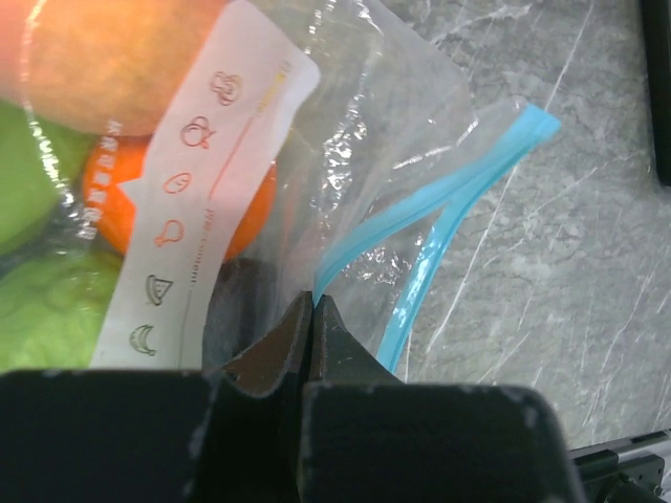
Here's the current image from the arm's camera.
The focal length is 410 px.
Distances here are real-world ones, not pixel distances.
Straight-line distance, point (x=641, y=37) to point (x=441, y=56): 22.7 centimeters.
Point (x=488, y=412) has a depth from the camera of 3.2 centimeters.
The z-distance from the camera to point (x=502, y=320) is 32.4 centimeters.
